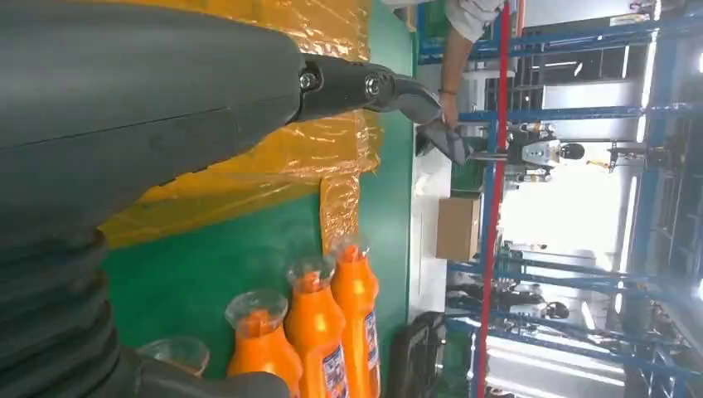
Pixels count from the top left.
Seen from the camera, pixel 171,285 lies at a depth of 303mm.
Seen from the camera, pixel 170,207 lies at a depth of 295mm.
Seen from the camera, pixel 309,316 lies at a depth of 420mm.
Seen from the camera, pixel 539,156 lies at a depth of 2795mm.
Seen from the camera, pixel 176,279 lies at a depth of 307mm.
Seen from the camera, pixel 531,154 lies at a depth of 2820mm.
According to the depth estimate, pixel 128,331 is 272mm from the camera.
